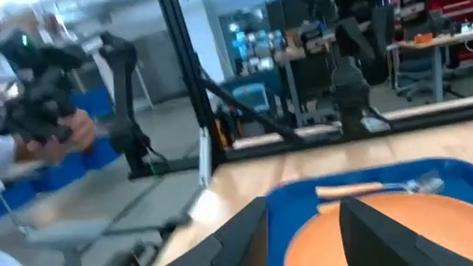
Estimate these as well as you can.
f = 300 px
Q1. Find the gripper displacement, left-right and up-down in the camera view, that aligns it with the plate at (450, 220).
A1. Right by 195 mm and down by 139 mm

Q2. gripper pushed 100 mm where it points... still short of the plate? Write 1 for yes and 0 for no.
A2. 1

